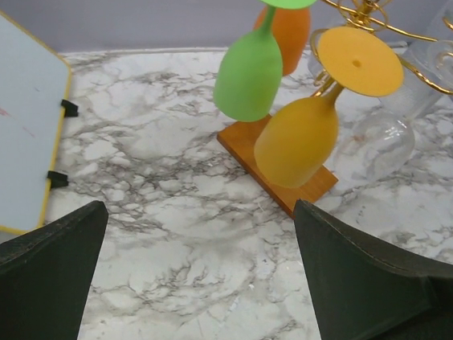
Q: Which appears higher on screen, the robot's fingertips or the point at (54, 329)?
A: The robot's fingertips
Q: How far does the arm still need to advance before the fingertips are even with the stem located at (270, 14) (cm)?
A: Around 24.1 centimeters
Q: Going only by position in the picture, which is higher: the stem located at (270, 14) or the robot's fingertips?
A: The stem located at (270, 14)
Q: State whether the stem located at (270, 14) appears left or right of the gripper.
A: Right
